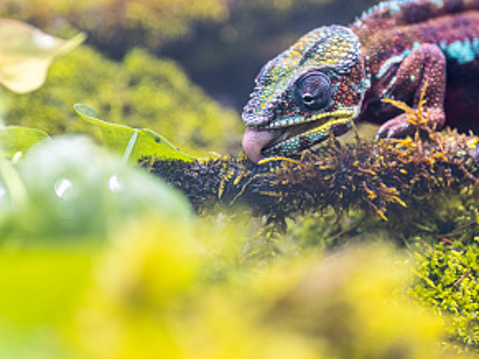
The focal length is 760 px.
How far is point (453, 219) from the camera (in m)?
0.33
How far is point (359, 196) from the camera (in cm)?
31.5
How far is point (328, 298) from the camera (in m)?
0.19
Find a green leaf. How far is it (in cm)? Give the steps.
Pixel: (132, 139)
Endpoints: (74, 109), (195, 158)
Size in pixels = √((195 - 74)² + (158 - 109)²) = 131 px
Real size ≈ 5.2 cm
Distance = focal length · real size / size in pixels = 760 · 5.2 / 131 = 30.2 cm
